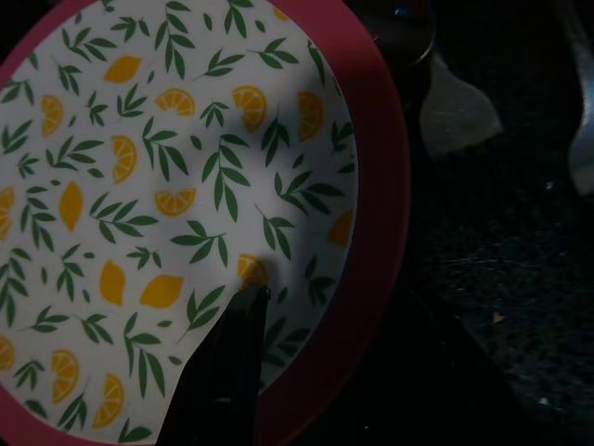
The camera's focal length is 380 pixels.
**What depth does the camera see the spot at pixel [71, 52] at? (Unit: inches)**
6.5 inches

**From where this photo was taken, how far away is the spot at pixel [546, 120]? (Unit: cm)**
12.4 centimeters

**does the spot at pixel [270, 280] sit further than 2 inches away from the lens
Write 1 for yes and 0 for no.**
1

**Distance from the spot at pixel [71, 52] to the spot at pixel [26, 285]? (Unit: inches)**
4.1 inches

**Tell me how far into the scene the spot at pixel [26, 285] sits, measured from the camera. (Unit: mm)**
152 millimeters

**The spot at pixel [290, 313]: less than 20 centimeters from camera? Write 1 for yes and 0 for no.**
1

